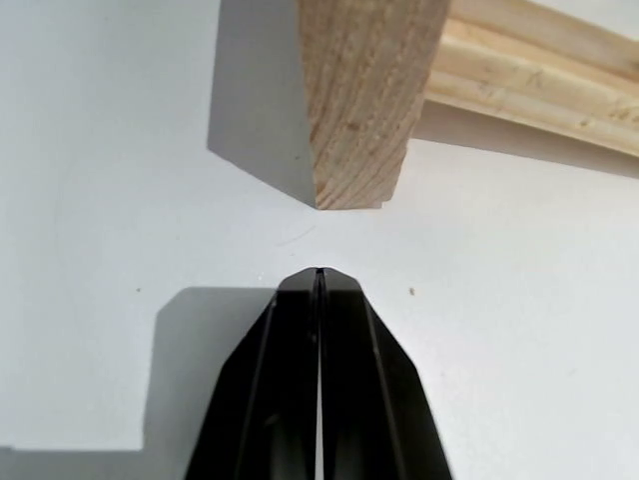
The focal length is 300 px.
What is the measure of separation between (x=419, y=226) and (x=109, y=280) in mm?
114

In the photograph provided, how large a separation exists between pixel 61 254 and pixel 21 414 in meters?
0.049

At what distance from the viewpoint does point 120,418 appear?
0.088 m

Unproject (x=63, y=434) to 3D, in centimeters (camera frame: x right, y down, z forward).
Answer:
(-7.3, 5.0, 8.5)

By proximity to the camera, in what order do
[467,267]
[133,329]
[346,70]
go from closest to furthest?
[346,70] → [133,329] → [467,267]

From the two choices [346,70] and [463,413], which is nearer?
[346,70]

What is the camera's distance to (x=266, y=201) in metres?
0.117

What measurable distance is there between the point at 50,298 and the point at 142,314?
29mm

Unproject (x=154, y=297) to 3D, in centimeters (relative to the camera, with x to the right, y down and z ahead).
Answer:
(-5.4, 1.3, 10.0)

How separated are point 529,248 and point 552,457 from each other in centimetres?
7.7

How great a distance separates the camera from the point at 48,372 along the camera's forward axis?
0.292 feet

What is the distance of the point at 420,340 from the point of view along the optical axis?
0.107 meters

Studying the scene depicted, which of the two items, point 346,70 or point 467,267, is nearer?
point 346,70

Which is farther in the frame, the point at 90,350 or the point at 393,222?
the point at 393,222

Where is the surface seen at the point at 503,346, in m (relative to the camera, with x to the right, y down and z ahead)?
(0.068, 0.033, 0.112)

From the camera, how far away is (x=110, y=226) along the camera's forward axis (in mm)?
106

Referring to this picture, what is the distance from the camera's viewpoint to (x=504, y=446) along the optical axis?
0.100 metres

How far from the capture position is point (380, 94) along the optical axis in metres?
0.076

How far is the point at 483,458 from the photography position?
98 millimetres

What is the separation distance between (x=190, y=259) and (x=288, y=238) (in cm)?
3.5

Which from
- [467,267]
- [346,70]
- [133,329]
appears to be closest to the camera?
[346,70]

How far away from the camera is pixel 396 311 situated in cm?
11.0

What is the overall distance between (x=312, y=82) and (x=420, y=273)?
76 mm
